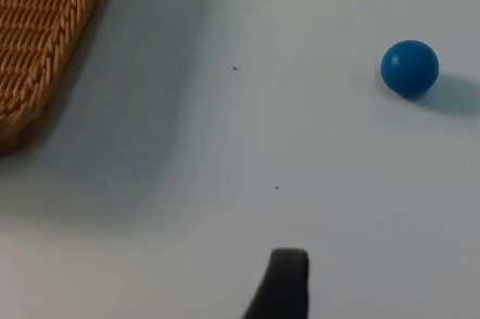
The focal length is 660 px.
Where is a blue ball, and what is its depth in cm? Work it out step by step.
Pixel: (411, 62)
Opposite edges: (389, 87), (429, 47)
Size in the image = √((429 - 389)² + (87 - 47)²) = 57 px
Real size ≈ 4.2 cm
Distance = focal length · real size / size in the image = 660 · 4.2 / 57 = 48.6 cm
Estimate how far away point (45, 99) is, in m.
0.458
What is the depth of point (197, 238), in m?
0.430
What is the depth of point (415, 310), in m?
0.402
